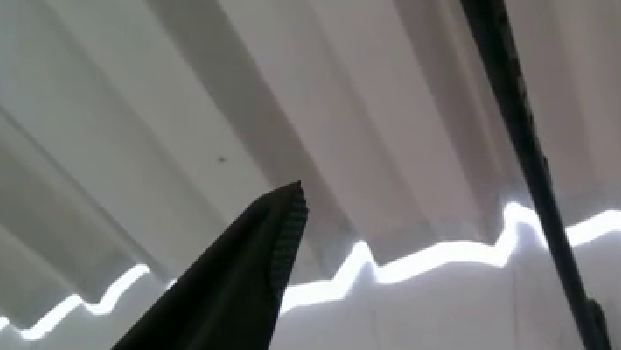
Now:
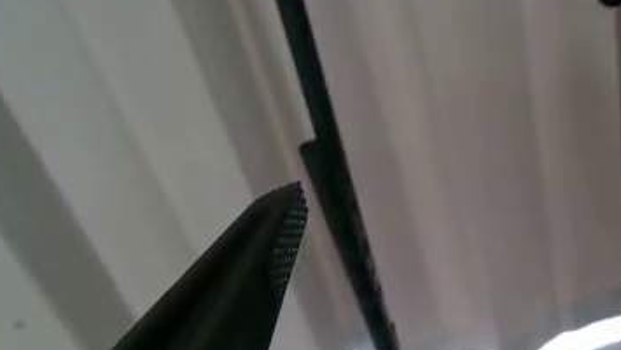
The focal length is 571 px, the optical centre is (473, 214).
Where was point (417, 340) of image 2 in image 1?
[569, 192]
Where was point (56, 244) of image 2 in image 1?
[241, 85]
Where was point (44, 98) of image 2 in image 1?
out of view
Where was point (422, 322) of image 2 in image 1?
[575, 175]
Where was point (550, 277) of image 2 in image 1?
out of view
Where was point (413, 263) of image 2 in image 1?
[570, 109]
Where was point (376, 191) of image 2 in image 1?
[533, 29]
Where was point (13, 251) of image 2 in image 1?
[208, 91]
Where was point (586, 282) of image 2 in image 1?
out of view
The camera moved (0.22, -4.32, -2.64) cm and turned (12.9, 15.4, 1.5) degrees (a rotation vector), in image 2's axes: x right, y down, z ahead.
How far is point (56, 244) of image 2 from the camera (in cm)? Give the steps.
Same point in image 1: (241, 85)
Lens distortion: small
Corrected for the turn = (241, 85) rotated by (-12.9, -15.4, -1.5) degrees = (42, 215)
Shift in y = 215 − 244 = -29 px
Pixels from centre = 215 − 214 = 1 px
Depth = (focal length × move down − pixels from centre × move ahead) ÷ shift = (571 × (-4.32) − 1 × (-2.64)) ÷ (-29) = (-2466.72 − (-2.64)) ÷ (-29) = -2464.08 ÷ (-29) = 85.0 cm
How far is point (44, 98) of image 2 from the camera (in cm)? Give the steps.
Same point in image 1: out of view, so can't triangulate
Depth by eye ≈ 74.3 cm
